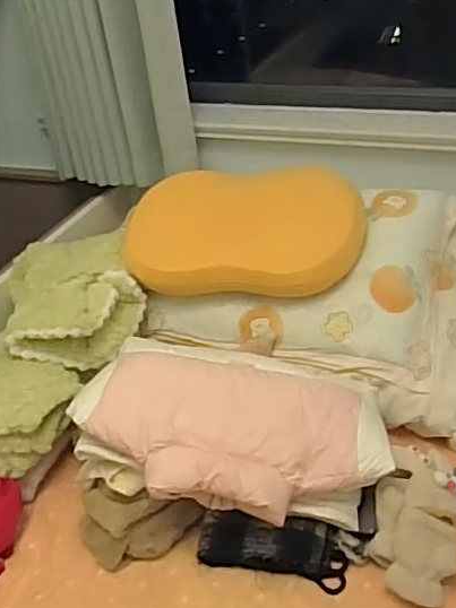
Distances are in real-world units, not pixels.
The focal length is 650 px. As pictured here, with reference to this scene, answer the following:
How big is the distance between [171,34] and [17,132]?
0.68m

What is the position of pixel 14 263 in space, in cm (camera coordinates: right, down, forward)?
(-45.0, -8.6, 140.8)

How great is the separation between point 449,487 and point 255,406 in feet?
1.10

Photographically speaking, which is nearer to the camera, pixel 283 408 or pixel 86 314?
pixel 283 408

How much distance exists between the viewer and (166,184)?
1.37 meters

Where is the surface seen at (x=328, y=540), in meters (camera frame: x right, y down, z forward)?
(0.163, 0.381, 1.043)

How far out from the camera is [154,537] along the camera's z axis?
3.568ft

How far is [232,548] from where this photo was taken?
3.486ft

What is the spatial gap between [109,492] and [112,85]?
902mm

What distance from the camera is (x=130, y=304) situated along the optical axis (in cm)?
131.3

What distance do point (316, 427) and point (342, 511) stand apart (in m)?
0.14

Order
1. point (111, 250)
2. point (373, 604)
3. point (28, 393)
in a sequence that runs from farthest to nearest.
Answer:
point (111, 250)
point (28, 393)
point (373, 604)

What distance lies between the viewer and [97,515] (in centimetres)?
109.7

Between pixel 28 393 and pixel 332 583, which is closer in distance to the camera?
pixel 332 583

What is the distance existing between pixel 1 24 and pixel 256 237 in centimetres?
97.1

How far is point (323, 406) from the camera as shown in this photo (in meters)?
1.06

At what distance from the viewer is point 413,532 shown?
0.98 metres

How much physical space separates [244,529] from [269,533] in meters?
0.05

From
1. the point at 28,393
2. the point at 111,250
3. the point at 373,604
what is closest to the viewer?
the point at 373,604

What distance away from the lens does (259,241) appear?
1.30 m

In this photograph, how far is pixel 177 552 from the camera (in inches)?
43.20

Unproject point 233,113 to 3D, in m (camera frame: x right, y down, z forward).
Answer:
(0.015, -0.444, 1.506)

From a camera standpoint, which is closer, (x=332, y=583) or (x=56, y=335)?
(x=332, y=583)
